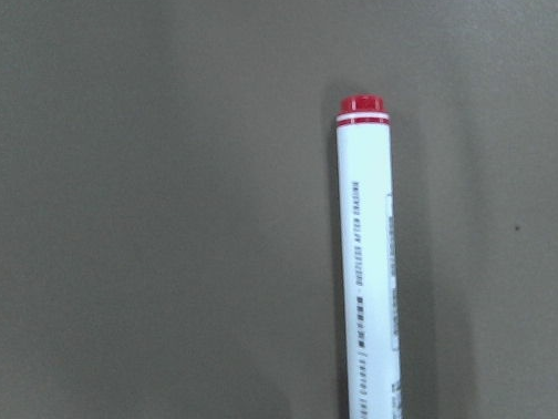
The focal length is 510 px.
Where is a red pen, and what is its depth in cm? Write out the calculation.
Location: (368, 279)
Endpoints: (342, 271), (395, 269)
Span in the image = √((395 - 342)² + (271 - 269)²) = 53 px
Real span ≈ 1.5 cm
Distance = focal length · real span / span in the image = 510 · 1.5 / 53 = 14.4 cm
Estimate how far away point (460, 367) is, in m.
0.158
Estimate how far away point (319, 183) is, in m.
0.162
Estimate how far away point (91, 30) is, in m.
0.165
